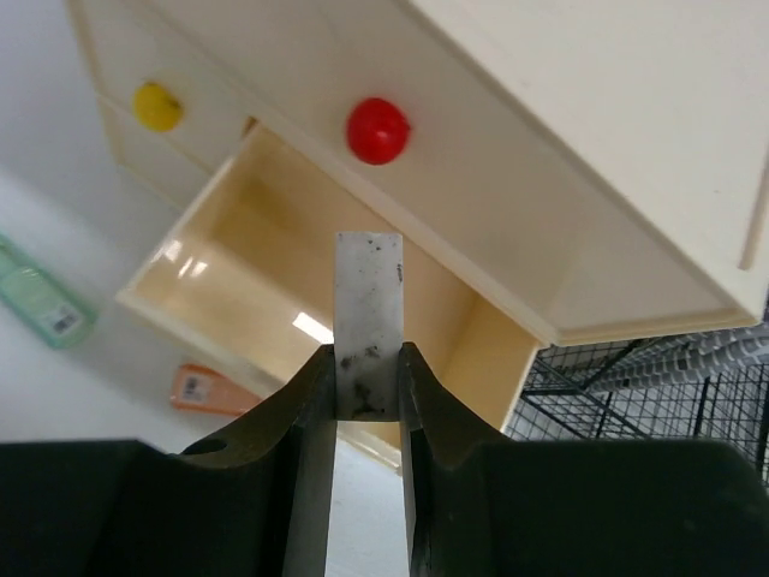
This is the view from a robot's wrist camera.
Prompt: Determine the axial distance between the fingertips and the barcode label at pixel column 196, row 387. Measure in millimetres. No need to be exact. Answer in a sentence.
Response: Projected onto the approach axis, the distance from the fingertips to the barcode label at pixel column 196, row 387 comes to 56mm.

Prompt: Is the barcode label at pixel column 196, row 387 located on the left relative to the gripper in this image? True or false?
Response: true

